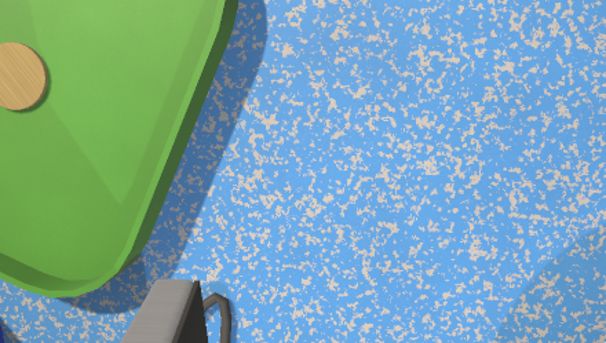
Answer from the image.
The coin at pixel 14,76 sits twenty-six centimetres from the camera.
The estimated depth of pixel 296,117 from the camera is twenty-five centimetres.
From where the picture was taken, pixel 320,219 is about twenty-five centimetres away.
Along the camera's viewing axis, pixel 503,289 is twenty-four centimetres out.
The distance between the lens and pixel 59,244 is twenty-seven centimetres.
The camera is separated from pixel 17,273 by twenty-six centimetres.
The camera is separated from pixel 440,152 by twenty-four centimetres.
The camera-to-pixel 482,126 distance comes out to twenty-three centimetres.
